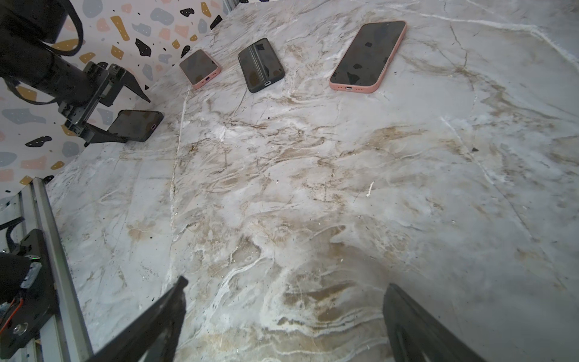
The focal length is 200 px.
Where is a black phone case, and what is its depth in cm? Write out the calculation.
Position in the image: (262, 68)
Endpoints: (243, 73), (276, 56)
Size in pixels = √((276 − 243)² + (73 − 56)²) = 37 px
Physical size ≈ 7.3 cm
Depth = focal length × physical size ÷ size in pixels = 200 × 7.3 ÷ 37 = 39.5 cm
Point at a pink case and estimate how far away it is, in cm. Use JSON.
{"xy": [338, 87], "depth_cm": 30.5}
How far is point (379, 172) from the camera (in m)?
0.226
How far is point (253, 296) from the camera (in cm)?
20.3
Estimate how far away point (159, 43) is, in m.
0.591
